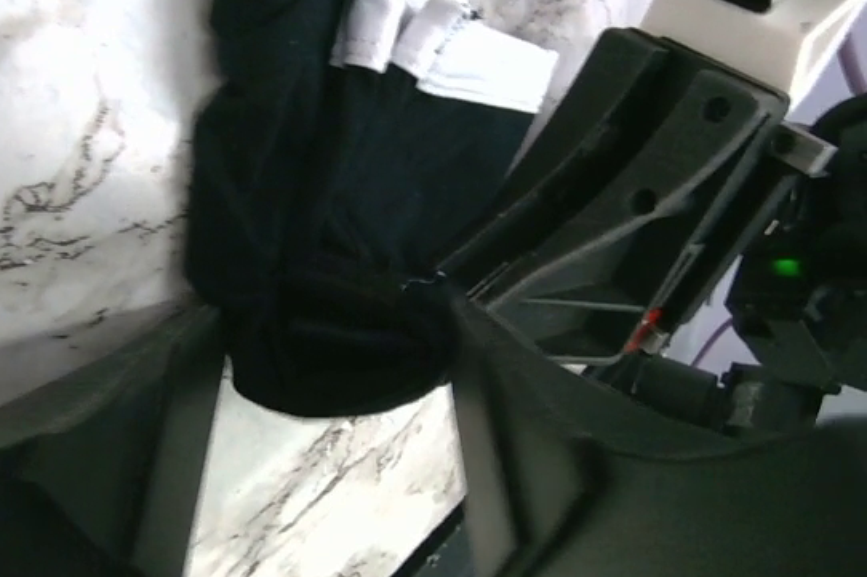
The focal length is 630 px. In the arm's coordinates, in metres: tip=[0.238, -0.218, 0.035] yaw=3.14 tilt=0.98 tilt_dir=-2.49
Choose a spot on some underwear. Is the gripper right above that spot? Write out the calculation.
Underwear: at (323, 211)
Spot straight below the gripper: (331, 314)
Offset right in the picture ≈ 0.007 m
Offset up in the picture ≈ 0.022 m
Picture right, in the arm's axes = (cos(yaw), sin(yaw)) = (cos(3.14), sin(3.14)) = (-1.000, 0.002)
Picture up, in the arm's axes = (-sin(yaw), cos(yaw)) = (-0.002, -1.000)
Move = offset right × picture right + offset up × picture up = 0.007 × (-1.000, 0.002) + 0.022 × (-0.002, -1.000) = (-0.007, -0.022) m
Target = tip + move = (0.238, -0.218) + (-0.007, -0.022) = (0.231, -0.240) m
Length of the move = √((-0.007)² + (-0.022)²) = 0.023 m
Lined up (within 0.02 m)? 0.023 ≥ 0.02, so no
